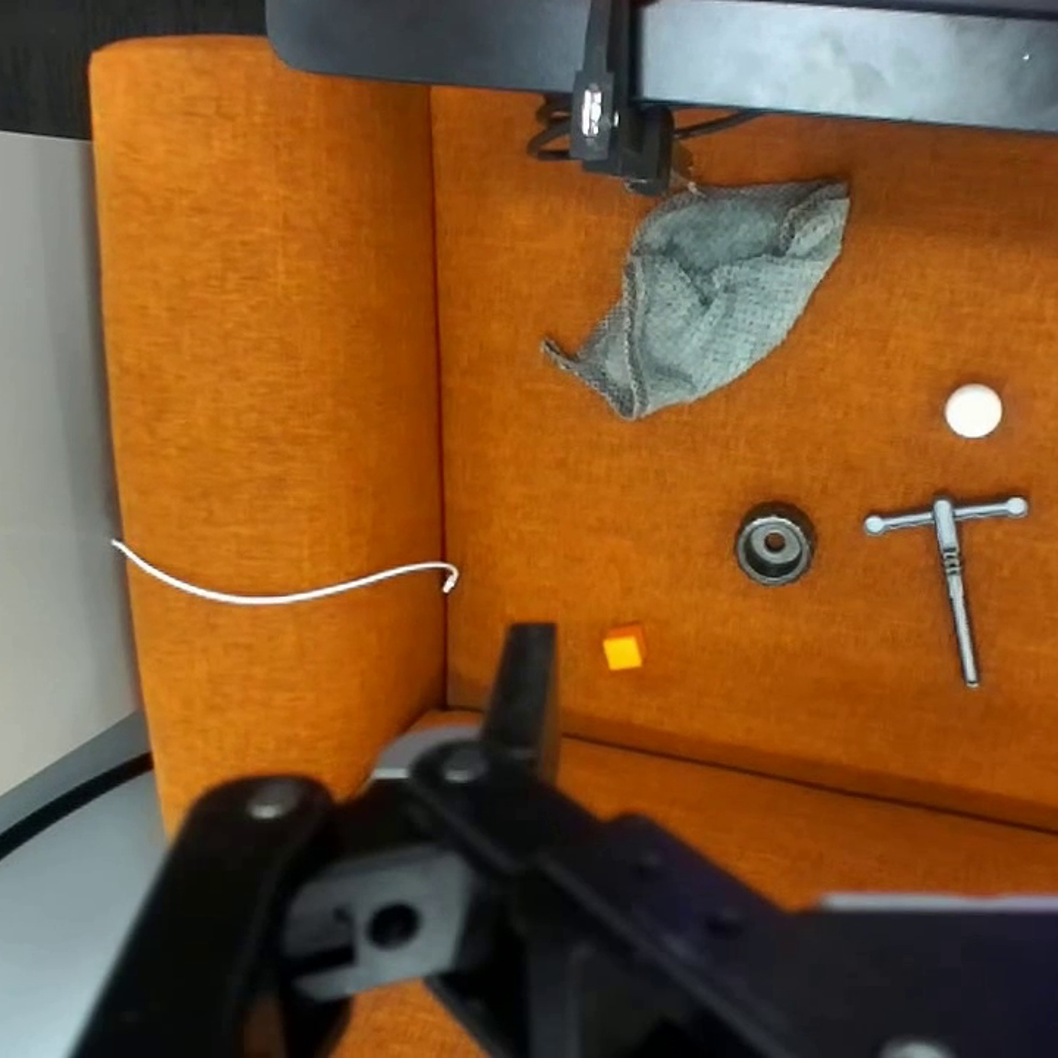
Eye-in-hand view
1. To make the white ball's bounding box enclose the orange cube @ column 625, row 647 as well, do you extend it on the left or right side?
left
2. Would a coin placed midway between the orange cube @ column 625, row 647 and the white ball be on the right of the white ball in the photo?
no
